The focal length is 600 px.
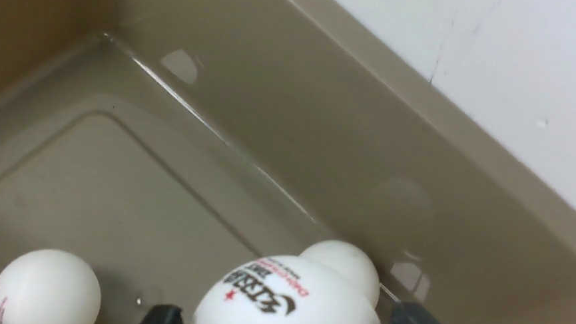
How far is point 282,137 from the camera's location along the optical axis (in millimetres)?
282

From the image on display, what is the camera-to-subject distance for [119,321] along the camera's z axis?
0.255 metres

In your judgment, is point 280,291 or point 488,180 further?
point 488,180

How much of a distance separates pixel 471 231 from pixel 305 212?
8.8cm

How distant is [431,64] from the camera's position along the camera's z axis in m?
0.238

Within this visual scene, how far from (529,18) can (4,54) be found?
0.223m

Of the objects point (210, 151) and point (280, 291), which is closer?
point (280, 291)

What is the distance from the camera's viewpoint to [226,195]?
0.294 meters

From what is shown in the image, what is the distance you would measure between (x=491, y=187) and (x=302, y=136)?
0.282 ft

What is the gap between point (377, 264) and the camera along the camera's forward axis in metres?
0.291

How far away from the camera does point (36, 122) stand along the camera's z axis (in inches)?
11.36

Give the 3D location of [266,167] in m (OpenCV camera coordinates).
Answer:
(-0.011, 0.003, 0.303)

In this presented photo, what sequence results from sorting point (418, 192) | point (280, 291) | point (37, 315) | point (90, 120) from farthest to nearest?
1. point (90, 120)
2. point (418, 192)
3. point (37, 315)
4. point (280, 291)

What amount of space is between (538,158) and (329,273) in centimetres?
14.2

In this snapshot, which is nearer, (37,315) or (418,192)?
(37,315)

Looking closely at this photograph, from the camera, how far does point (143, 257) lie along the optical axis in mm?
270

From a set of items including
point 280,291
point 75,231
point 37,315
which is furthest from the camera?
point 75,231

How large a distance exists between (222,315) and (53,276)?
13.7cm

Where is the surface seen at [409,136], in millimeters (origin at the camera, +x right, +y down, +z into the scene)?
(46, -10, 233)

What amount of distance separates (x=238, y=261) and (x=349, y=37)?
11.5 centimetres

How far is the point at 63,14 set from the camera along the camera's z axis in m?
0.295

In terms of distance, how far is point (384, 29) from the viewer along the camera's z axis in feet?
0.798

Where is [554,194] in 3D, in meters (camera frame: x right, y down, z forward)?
(0.097, 0.012, 0.226)
